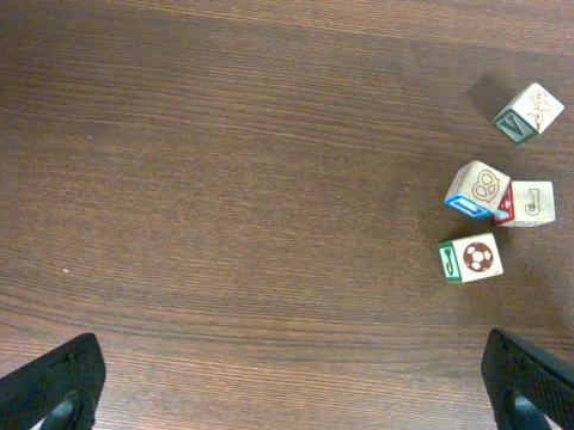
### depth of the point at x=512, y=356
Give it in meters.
0.083 meters.

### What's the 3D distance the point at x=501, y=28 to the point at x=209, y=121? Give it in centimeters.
26.8 centimeters.

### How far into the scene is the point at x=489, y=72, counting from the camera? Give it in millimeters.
328 millimeters.

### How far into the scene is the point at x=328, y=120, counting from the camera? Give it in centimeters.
32.1 centimeters.

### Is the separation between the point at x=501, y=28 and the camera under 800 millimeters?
Yes.

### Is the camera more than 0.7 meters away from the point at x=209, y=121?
No.

